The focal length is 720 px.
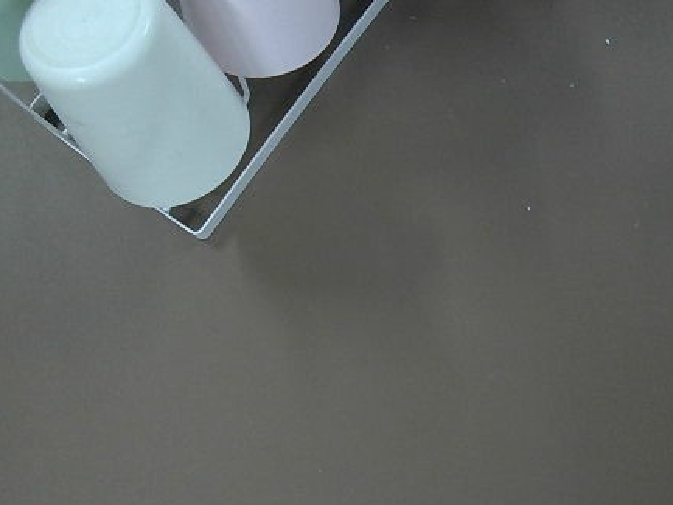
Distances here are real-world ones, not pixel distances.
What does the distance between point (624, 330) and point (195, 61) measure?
10.23 inches

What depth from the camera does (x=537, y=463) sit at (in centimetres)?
37.6

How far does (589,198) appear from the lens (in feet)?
1.32

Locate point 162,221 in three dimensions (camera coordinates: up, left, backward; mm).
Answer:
(18, 101, -429)

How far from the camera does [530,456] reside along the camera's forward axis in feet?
1.24

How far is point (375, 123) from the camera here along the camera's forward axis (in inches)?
16.79

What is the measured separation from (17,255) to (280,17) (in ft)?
0.73

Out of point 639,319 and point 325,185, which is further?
point 325,185

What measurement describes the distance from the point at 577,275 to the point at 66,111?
0.27m

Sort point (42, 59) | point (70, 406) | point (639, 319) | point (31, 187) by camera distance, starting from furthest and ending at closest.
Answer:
point (31, 187), point (70, 406), point (639, 319), point (42, 59)

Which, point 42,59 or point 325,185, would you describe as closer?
point 42,59

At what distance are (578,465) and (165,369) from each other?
23.3 centimetres

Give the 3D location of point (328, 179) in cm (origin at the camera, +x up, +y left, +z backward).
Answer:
(4.2, 0.4, -42.3)

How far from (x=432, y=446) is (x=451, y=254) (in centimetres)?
10.7

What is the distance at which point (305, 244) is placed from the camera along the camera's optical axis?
16.37 inches

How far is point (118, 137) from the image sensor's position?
296mm

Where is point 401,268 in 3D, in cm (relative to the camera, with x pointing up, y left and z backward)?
(-0.9, -3.7, -40.7)

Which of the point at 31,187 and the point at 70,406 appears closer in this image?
the point at 70,406

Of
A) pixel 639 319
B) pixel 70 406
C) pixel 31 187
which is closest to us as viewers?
pixel 639 319

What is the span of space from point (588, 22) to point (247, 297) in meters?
0.26

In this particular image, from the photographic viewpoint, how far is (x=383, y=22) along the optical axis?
43.9cm

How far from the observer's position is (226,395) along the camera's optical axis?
15.83 inches

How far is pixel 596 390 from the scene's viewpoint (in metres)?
0.38
